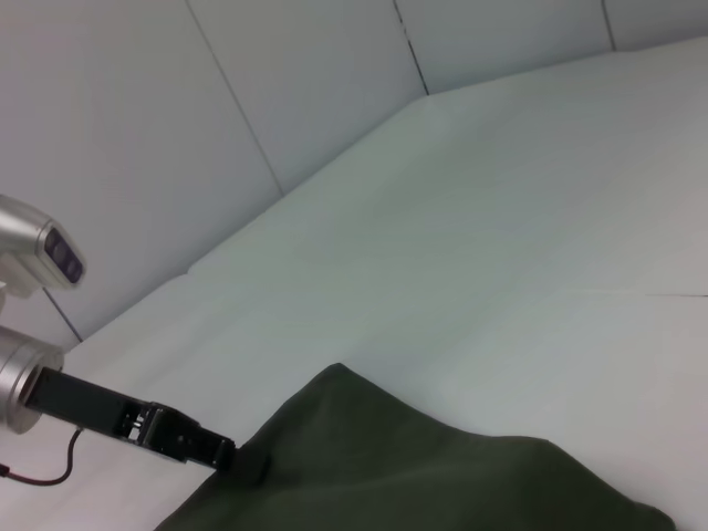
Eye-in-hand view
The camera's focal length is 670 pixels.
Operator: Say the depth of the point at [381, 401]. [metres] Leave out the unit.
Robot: 0.471
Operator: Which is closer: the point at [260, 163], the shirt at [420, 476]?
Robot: shirt at [420, 476]
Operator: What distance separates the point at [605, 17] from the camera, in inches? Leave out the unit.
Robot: 37.4
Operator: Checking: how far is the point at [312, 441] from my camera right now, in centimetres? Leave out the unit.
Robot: 46.3
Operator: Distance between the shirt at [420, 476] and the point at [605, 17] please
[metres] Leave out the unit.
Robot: 0.799
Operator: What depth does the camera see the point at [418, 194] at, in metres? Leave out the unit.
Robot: 0.819
